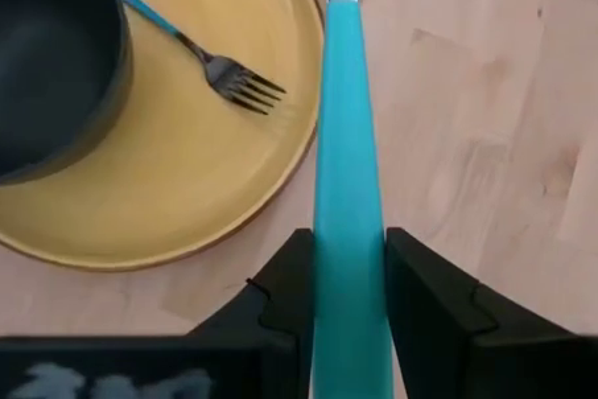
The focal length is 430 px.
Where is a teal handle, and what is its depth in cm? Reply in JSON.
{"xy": [353, 358], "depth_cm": 9.6}
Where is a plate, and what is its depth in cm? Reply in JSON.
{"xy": [194, 159], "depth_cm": 28.4}
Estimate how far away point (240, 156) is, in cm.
28.2
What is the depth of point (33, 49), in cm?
25.9
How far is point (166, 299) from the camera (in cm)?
27.2
